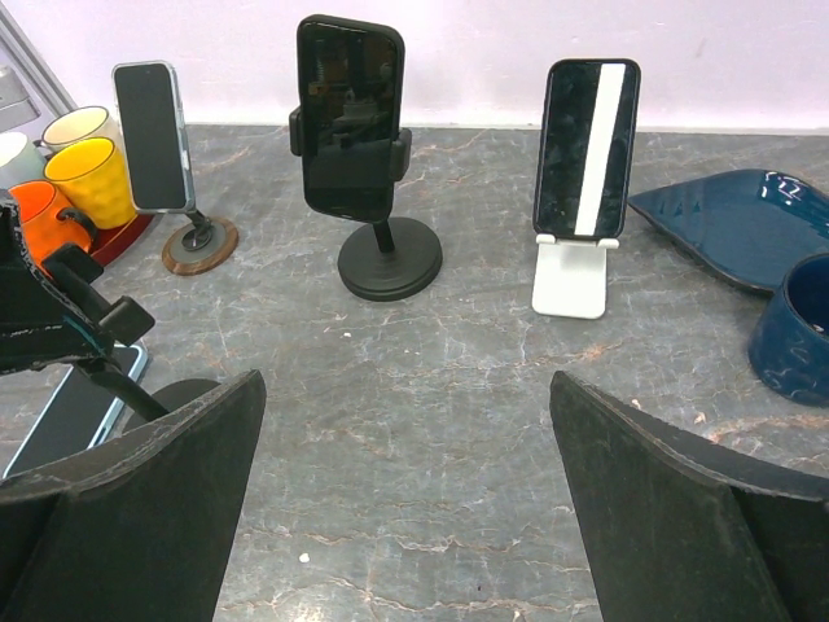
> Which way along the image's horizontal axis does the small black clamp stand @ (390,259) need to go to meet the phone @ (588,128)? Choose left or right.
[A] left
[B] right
B
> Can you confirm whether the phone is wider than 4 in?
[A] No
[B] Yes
A
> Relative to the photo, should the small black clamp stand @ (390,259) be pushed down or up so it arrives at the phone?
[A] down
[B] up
B
